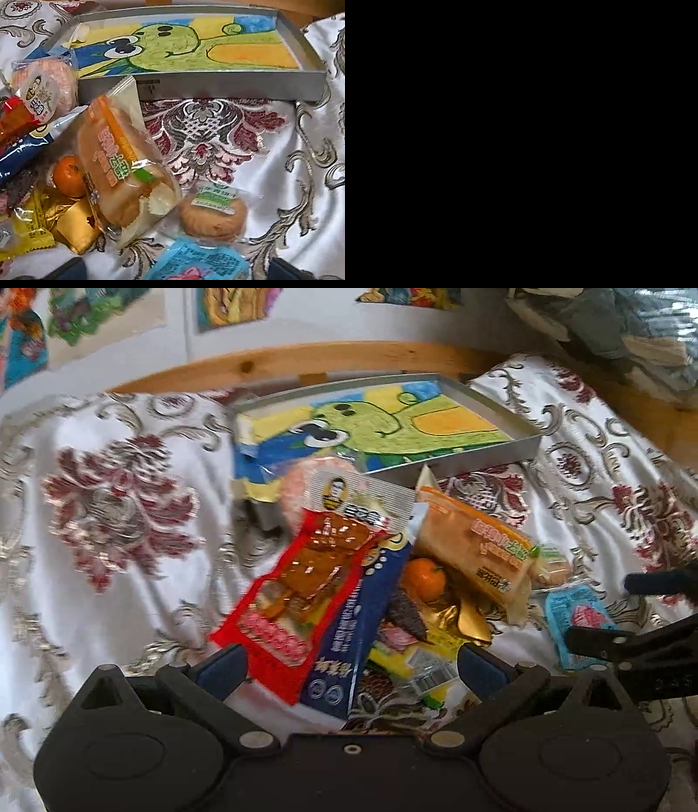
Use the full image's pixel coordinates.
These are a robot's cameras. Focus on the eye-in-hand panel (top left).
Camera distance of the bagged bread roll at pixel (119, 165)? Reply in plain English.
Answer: Depth: 19.7 centimetres.
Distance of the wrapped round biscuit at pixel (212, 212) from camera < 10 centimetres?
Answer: no
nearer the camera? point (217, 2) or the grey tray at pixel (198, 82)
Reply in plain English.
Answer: Pretty sure it's the grey tray at pixel (198, 82).
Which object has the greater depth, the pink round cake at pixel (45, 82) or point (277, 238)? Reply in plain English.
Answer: The pink round cake at pixel (45, 82).
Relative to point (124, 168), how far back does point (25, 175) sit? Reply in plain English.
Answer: 3.6 centimetres, approximately.
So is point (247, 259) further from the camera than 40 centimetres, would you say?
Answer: no
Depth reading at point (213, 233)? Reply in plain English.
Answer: 19.9 centimetres, roughly.
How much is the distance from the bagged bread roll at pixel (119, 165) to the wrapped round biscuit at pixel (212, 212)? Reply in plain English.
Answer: Close to 7.1 centimetres.
